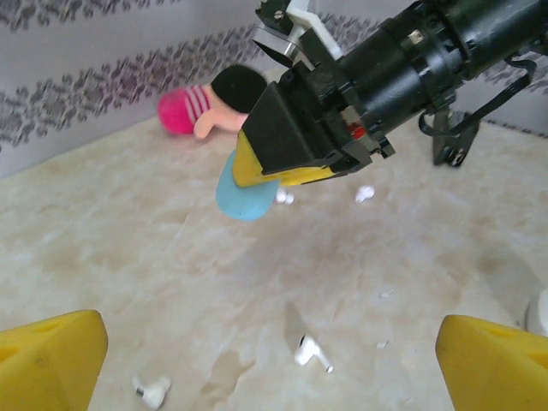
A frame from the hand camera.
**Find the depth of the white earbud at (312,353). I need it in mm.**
266 mm.

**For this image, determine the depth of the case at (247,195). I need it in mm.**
244 mm.

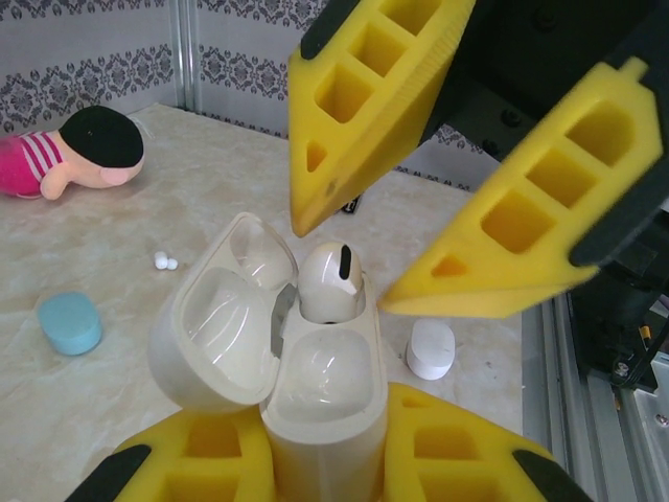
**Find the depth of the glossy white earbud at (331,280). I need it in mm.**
92 mm.

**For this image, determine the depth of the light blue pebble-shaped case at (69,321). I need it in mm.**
338 mm.

